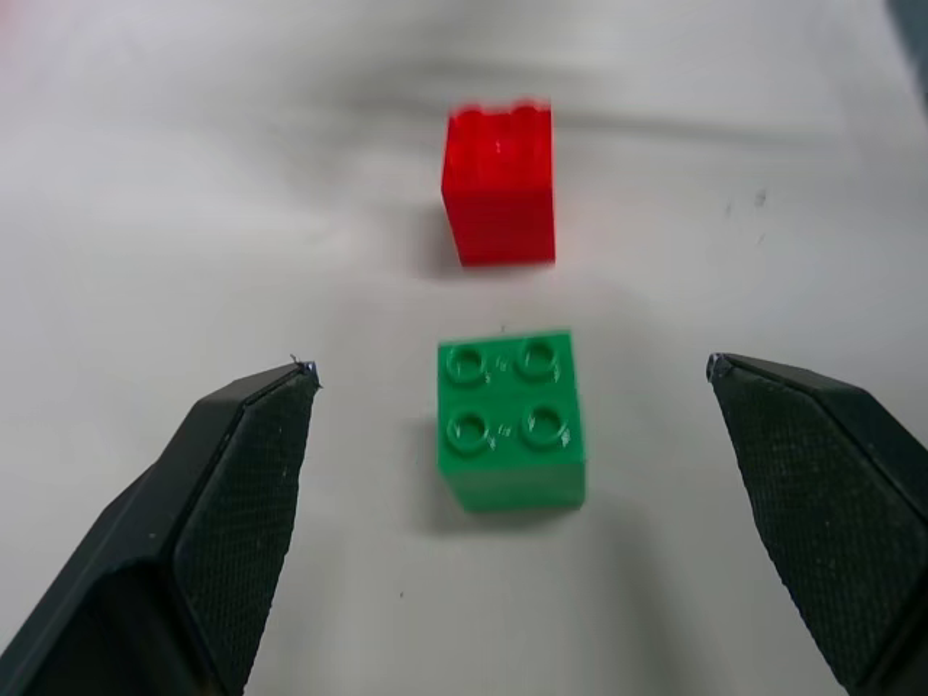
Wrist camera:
true length of the red cube at (498, 187)	1.7 inches
the green cube at (511, 428)-the red cube at (498, 187) closer to camera	The green cube
estimated width of the green cube at (511, 428)	1.1 inches
width of the red cube at (498, 187) in scene	1.1 inches
